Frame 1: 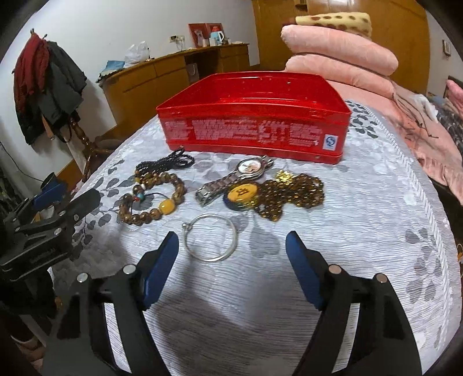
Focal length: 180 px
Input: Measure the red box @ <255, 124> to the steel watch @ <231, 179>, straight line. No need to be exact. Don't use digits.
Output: Seven centimetres.
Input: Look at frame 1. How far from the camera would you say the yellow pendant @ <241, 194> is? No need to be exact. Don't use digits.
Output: Sixteen centimetres.
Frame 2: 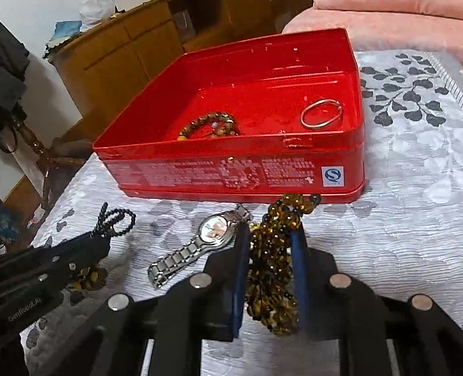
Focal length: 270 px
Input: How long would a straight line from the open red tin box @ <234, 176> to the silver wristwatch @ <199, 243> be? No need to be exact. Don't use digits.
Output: Six centimetres.
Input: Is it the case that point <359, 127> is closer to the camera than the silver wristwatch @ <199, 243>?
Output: Yep.
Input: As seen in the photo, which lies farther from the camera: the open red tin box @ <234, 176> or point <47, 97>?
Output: Point <47, 97>.
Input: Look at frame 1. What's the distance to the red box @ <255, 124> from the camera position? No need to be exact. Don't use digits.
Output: Eighteen centimetres.
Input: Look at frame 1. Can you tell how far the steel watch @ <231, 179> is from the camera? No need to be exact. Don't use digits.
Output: Eighteen centimetres.
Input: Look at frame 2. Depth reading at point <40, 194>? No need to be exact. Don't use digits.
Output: One hundred thirty-six centimetres.
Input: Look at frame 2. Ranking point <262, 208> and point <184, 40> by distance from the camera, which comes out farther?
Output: Point <184, 40>.
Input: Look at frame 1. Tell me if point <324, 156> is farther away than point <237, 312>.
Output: Yep.
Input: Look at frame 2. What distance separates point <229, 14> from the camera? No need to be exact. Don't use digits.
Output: One hundred ninety-eight centimetres.
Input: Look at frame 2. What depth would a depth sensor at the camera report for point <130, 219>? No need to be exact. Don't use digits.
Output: Twenty-six centimetres.
